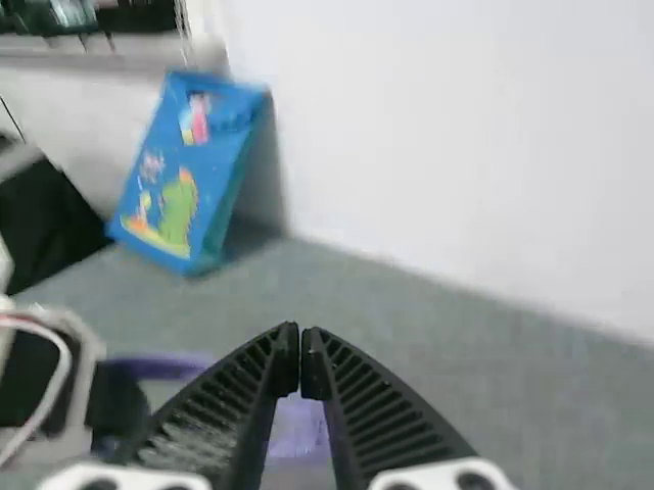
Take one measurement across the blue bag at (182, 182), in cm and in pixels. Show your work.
True size ≈ 26.9 cm
Opposite edges: (159, 262), (214, 76)
Size in pixels = √((214 − 159)² + (262 − 76)²) = 194 px
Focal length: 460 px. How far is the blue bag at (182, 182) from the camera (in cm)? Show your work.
Distance = focal length × true size ÷ size in pixels = 460 × 26.9 ÷ 194 = 63.8 cm
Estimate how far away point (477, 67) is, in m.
0.428
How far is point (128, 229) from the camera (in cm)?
67.6
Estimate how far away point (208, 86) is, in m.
0.648
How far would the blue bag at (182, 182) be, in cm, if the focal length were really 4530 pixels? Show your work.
Distance = focal length × true size ÷ size in pixels = 4530 × 26.9 ÷ 194 = 628.1 cm
